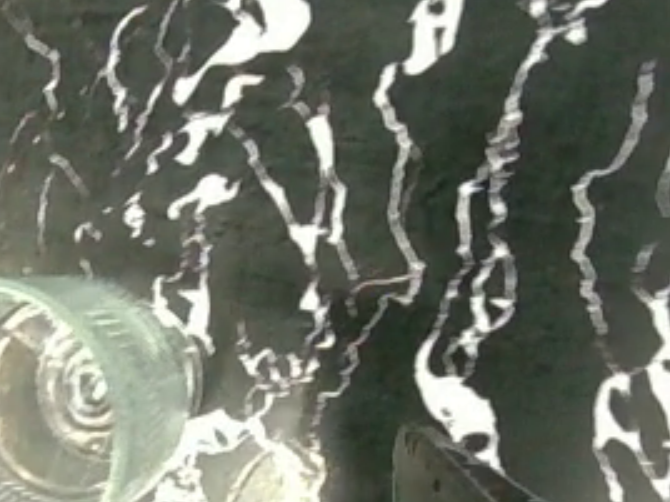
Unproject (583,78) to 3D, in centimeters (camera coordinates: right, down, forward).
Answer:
(7.4, -5.1, 31.3)

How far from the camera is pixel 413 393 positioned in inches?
12.26

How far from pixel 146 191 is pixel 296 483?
10.7cm

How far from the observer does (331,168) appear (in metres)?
0.316

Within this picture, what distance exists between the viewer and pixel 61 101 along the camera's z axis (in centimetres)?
32.1

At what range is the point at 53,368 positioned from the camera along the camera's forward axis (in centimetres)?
28.2

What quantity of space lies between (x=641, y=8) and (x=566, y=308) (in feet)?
0.302

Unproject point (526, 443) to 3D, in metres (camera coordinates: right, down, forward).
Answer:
(0.058, 0.060, 0.309)

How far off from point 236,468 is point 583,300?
0.394ft

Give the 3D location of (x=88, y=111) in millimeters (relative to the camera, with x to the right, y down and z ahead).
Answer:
(-82, -46, 320)

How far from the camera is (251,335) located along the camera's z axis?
1.033 feet

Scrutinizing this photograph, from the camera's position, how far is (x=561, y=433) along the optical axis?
0.309 metres

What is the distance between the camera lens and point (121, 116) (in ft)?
1.049

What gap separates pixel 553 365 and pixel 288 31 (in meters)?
0.133

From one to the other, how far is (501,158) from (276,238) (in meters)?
0.073

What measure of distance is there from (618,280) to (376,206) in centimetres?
7.6

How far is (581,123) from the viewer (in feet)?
1.025

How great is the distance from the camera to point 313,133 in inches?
12.46
